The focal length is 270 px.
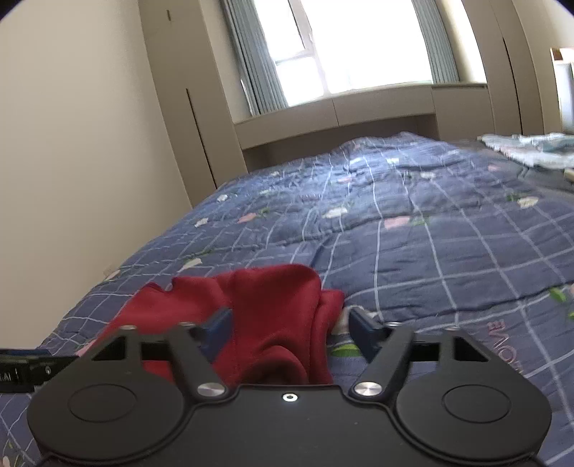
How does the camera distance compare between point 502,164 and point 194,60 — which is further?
point 194,60

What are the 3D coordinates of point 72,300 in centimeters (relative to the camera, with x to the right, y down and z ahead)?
(-103.6, 24.8, 94.7)

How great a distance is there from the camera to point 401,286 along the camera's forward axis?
0.247 metres

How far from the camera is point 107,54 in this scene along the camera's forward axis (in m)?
1.112

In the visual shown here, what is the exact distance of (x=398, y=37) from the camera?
1.616m

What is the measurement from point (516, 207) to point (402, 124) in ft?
5.076

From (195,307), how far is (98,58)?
1.887 metres

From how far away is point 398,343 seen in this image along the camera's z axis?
0.079 meters

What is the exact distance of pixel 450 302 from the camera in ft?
0.674

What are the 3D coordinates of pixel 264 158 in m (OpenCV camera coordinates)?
(-0.201, -0.701, 2.022)

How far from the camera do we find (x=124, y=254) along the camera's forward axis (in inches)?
52.16

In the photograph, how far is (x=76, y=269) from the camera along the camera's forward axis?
1.003m

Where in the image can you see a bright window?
[362,47]

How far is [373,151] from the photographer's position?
95.8 centimetres

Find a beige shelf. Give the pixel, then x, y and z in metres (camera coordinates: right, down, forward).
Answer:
(337, 108), at (0.305, -0.896, 1.546)

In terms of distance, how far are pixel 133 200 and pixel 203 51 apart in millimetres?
1157

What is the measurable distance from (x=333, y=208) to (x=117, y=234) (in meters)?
1.307

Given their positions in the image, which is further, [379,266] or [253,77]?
[253,77]

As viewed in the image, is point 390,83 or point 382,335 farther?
point 390,83
